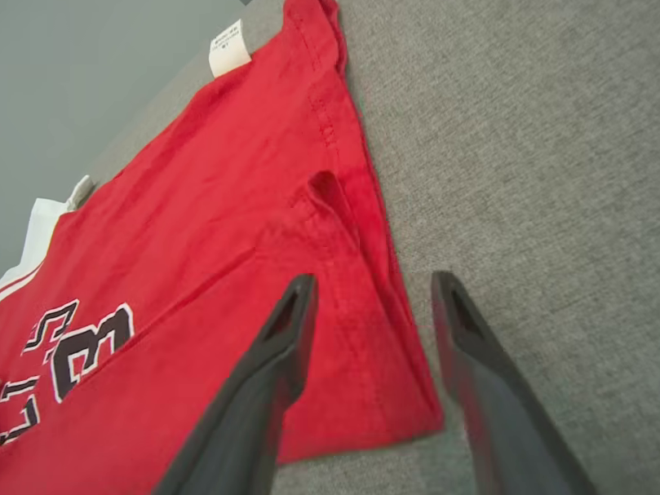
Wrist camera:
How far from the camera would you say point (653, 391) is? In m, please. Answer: I'd say 0.080 metres.
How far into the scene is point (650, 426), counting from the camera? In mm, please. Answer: 78 millimetres.
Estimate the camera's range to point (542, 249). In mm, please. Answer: Somewhere near 103 millimetres.
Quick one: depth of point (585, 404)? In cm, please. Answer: 8.7 centimetres, roughly.
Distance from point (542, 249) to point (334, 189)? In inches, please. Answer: About 2.9 inches.
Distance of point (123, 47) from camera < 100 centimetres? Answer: Yes
